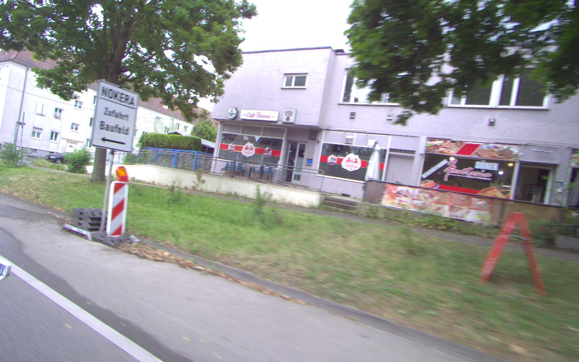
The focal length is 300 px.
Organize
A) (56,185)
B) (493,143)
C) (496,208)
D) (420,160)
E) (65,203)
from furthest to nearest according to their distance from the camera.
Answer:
(420,160)
(493,143)
(56,185)
(496,208)
(65,203)

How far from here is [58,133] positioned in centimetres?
3803

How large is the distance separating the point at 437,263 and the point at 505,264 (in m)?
1.26

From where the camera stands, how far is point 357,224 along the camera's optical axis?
24.3ft

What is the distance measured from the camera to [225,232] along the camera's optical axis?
248 inches

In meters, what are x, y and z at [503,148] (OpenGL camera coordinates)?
(8.54, 1.57, -11.94)

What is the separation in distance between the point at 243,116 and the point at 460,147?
11142 millimetres

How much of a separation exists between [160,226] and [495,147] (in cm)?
1272

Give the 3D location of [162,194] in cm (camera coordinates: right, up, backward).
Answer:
(-440, -19, -1017)

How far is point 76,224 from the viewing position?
6003mm

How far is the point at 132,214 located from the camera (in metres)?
7.32

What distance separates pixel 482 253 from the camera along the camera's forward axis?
584cm

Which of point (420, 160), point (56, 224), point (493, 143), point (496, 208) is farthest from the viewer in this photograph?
point (420, 160)

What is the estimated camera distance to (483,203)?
9257 mm

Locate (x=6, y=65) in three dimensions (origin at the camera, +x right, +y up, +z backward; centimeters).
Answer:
(-3210, 1341, -3361)

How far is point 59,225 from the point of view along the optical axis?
268 inches

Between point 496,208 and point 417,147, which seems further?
point 417,147

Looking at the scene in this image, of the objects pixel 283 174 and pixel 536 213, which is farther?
pixel 283 174

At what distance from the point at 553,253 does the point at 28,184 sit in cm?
1638

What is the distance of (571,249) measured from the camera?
25.8 ft

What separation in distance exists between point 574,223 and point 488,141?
5138 millimetres

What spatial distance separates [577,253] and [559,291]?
5076 millimetres

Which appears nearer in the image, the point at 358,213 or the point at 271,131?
the point at 358,213
